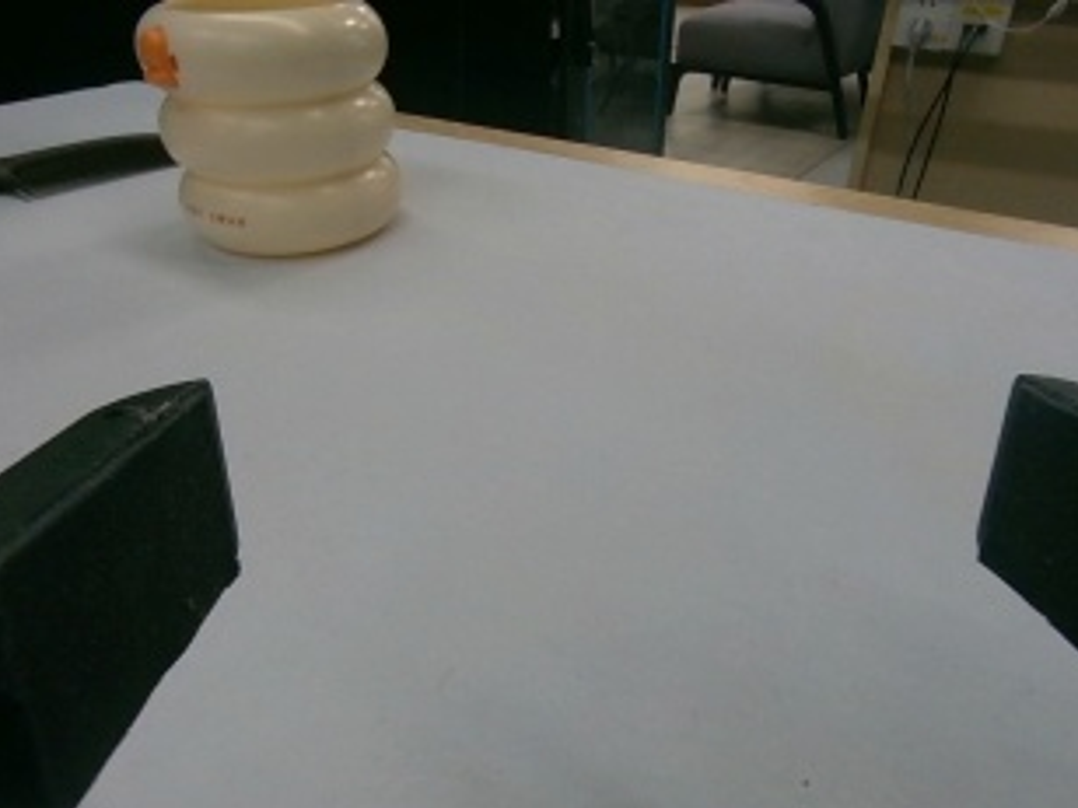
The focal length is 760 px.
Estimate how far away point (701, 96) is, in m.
3.81
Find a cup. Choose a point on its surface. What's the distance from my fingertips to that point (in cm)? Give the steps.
Where the fingertips would meet: pixel (612, 463), depth ≈ 11.2 cm
Cup: pixel (274, 134), depth ≈ 31.0 cm
Forward = object depth − fingertip depth = 31.0 − 11.2 = 19.8 cm
Right of the fingertips ≈ -12.2 cm
Down from the fingertips ≈ -12.3 cm
Distance = √(forward² + right² + down²) = √(19.8² + (-12.2)² + (-12.3)²) = 26.3 cm
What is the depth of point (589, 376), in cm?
26.0
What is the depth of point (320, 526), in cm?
20.0
